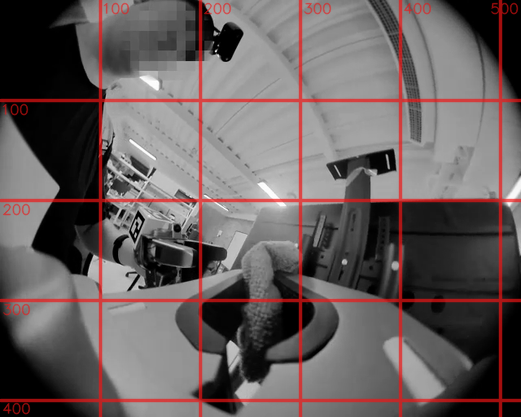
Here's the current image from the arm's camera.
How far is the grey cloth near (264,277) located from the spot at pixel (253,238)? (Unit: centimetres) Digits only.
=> 64
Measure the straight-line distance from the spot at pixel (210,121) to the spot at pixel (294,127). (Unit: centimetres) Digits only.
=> 143
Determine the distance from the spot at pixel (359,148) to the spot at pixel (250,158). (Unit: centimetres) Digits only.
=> 181
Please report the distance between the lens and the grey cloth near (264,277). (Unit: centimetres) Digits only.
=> 8
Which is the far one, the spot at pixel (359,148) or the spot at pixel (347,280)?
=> spot at pixel (359,148)
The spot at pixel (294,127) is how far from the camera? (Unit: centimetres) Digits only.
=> 137
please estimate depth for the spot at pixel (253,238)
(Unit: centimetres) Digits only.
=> 71
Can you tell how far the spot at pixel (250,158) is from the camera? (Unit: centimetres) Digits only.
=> 230
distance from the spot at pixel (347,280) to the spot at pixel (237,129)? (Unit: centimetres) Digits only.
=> 219
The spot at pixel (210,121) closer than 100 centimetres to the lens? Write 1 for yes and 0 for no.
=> 0
